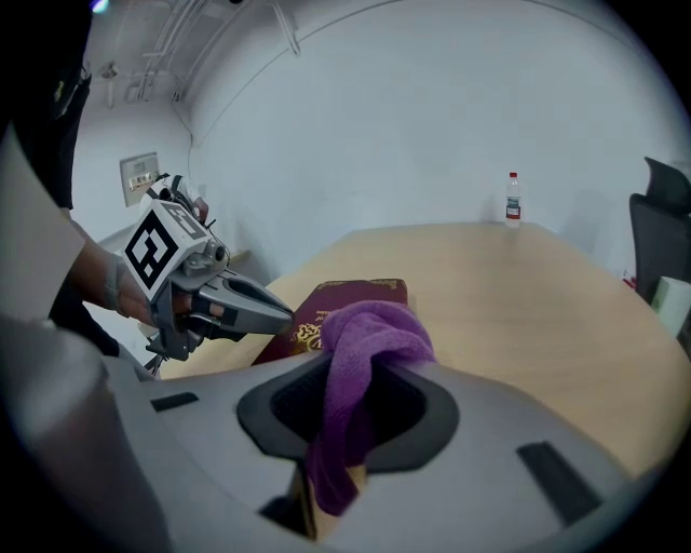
Estimate the distance from the camera to the spot at pixel (285,146).
1: 377.3 cm
2: 92.4 cm
3: 186.7 cm
2
Estimate how far from the lens the spot at pixel (490,212) is.
1: 64.9 cm
2: 37.0 cm
3: 21.1 cm
1
How far from the camera would you say the spot at pixel (378,259) is?
1: 49.9 cm
2: 25.3 cm
1
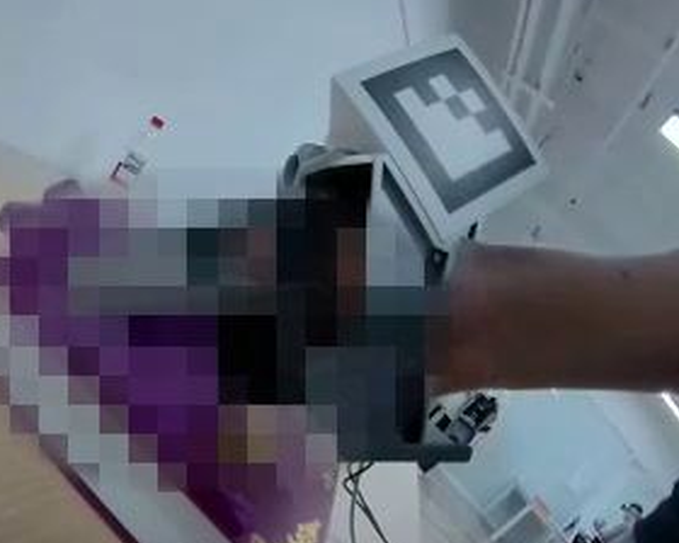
Estimate the distance from the camera to the spot at pixel (277,119).
1: 35.7 cm
2: 73.2 cm
3: 149.8 cm
3
Estimate how far from the lens the spot at pixel (486,362) is.
1: 34.2 cm
2: 24.3 cm
3: 12.2 cm
4: 17.2 cm
4
How far from the camera would you say the spot at pixel (425,139) is?
1: 4.0 cm
2: 13.4 cm
3: 7.3 cm
2
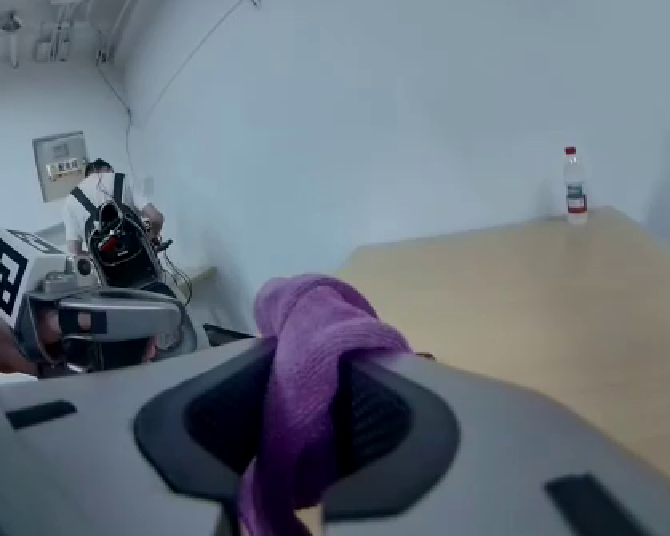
Estimate the distance from the camera to the spot at pixel (389,208).
1: 69.9 cm
2: 203.9 cm
3: 142.7 cm
4: 99.9 cm
4
Estimate how far from the lens the spot at pixel (335,82) is.
1: 82.0 cm
2: 53.0 cm
1
How far from the camera would you say the spot at pixel (403,8) is?
1: 12.3 cm
2: 20.5 cm
3: 34.2 cm
4: 56.9 cm
4
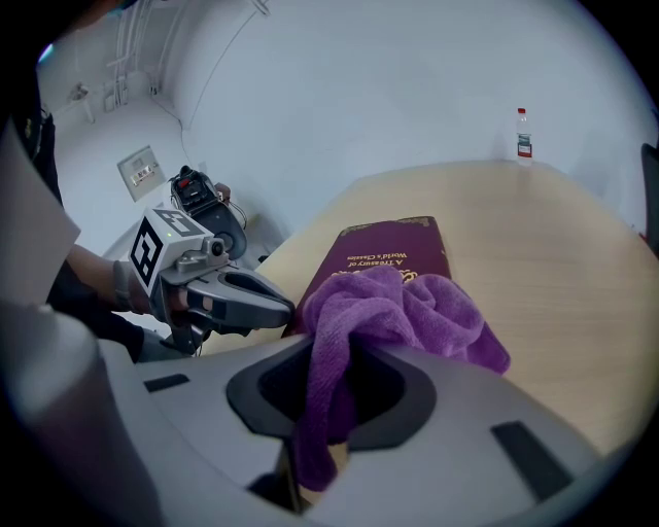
Estimate the distance from the camera to the spot at pixel (363,346).
1: 48.0 cm
2: 14.6 cm
3: 8.1 cm
4: 26.5 cm
3
Estimate how far from the lens the spot at pixel (438,242) is.
1: 17.3 cm
2: 32.7 cm
1
How far from the camera would you say the spot at pixel (362,334) is?
1: 9.1 cm
2: 5.7 cm
1
